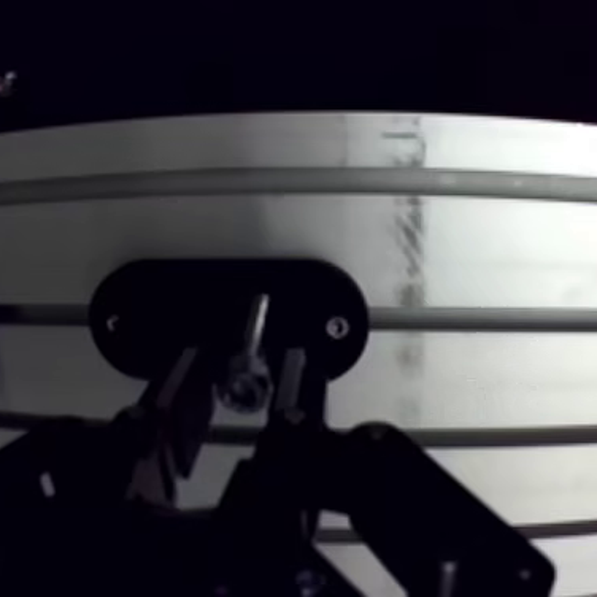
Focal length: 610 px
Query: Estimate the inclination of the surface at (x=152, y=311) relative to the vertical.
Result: Approximately 88 degrees.
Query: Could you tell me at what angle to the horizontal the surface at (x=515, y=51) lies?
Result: Approximately 0 degrees.
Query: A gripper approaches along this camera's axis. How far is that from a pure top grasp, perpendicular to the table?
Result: Approximately 17 degrees.
